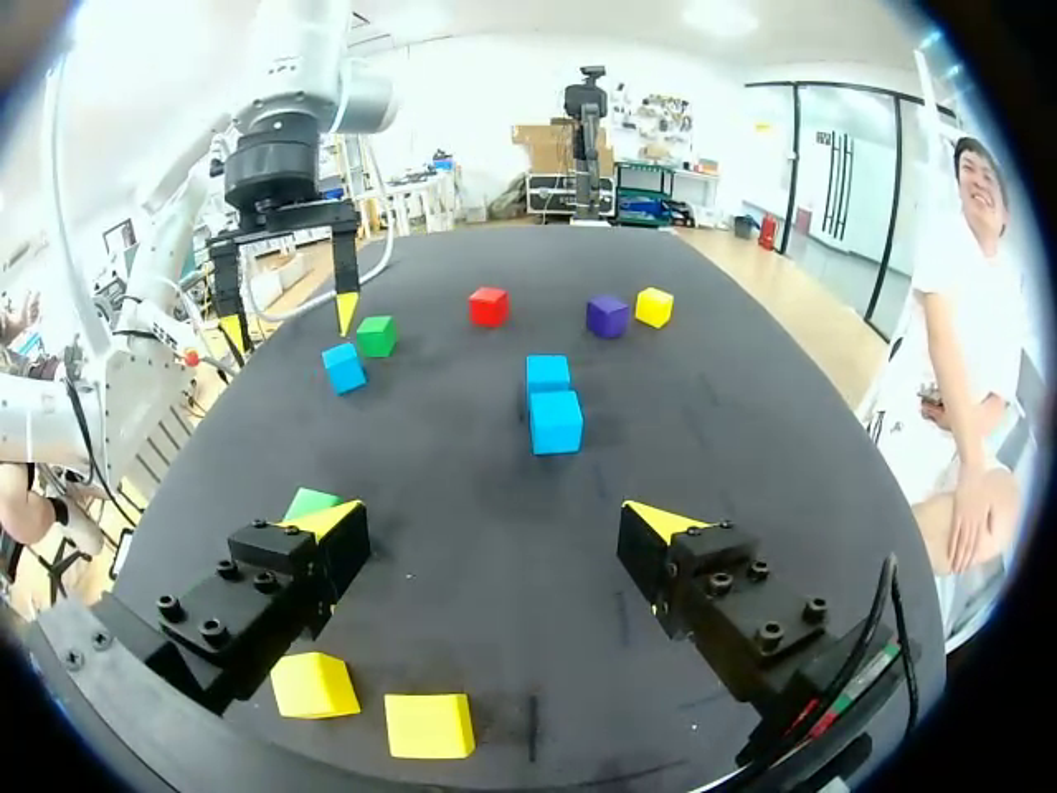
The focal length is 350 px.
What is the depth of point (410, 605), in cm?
14.9
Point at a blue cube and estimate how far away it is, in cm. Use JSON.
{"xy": [555, 420], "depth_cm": 21.1}
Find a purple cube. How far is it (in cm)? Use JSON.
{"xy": [606, 313], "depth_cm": 31.8}
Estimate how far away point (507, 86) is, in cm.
291.1
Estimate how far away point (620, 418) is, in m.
0.248
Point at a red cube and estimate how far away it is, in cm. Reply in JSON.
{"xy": [489, 304], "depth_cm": 34.5}
